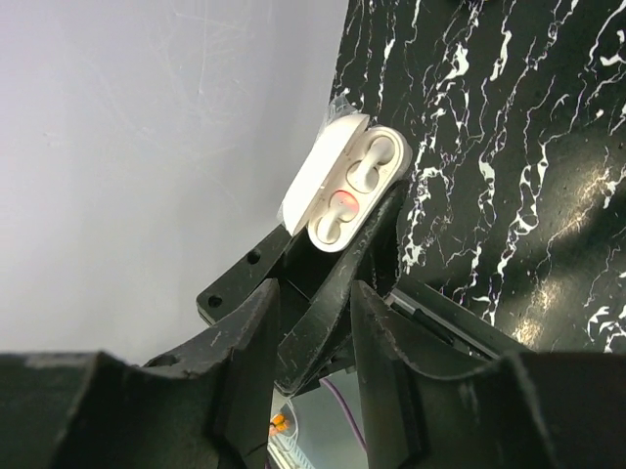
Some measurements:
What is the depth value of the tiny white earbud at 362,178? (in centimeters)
It's 17.5cm away.
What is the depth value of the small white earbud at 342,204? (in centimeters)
It's 18.3cm away.
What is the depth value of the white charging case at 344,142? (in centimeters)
It's 16.8cm away.
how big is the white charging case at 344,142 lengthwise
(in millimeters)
Around 63mm, longest side.
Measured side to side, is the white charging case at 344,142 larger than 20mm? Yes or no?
yes
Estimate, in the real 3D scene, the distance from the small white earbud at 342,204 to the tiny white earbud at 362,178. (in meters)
My estimate is 0.016m.
